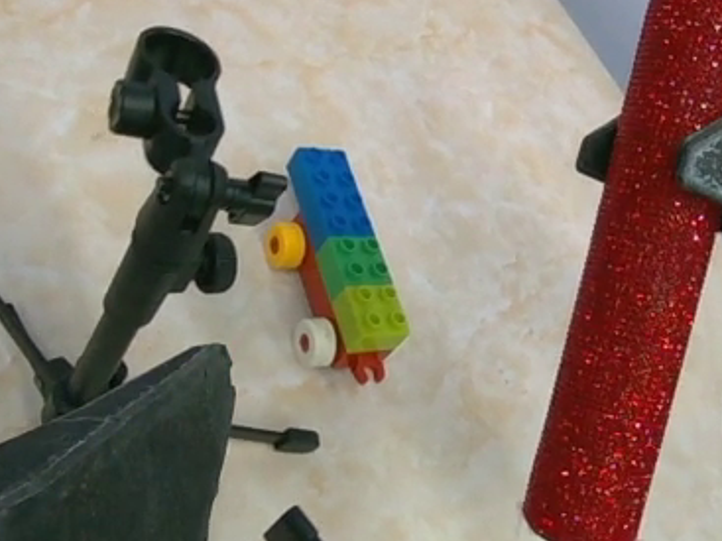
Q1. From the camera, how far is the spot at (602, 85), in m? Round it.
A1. 0.84

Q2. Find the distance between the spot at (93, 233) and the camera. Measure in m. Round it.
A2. 0.47

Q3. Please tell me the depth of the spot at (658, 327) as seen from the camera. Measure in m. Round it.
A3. 0.26

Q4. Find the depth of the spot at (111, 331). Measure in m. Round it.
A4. 0.32

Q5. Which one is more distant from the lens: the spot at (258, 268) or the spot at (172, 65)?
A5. spot at (258, 268)

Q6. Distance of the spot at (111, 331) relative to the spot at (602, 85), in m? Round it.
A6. 0.65

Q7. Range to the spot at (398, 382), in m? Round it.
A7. 0.51

